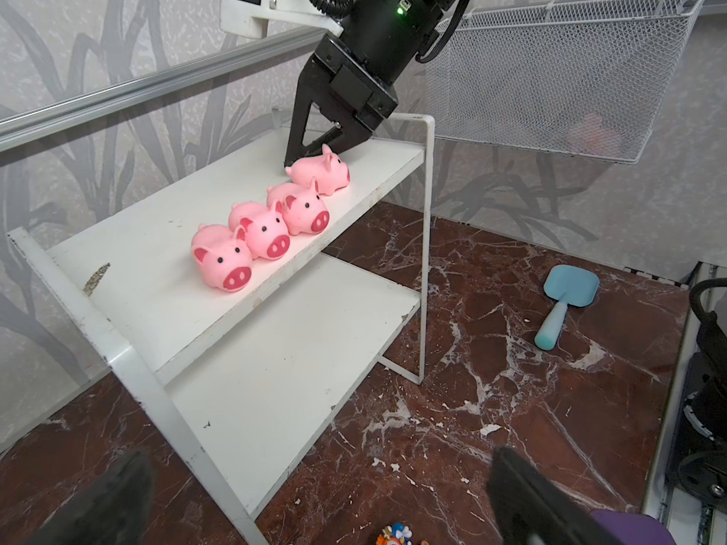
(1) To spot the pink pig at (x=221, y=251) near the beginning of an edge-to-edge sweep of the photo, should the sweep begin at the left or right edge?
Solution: Left
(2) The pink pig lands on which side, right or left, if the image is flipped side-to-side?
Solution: Right
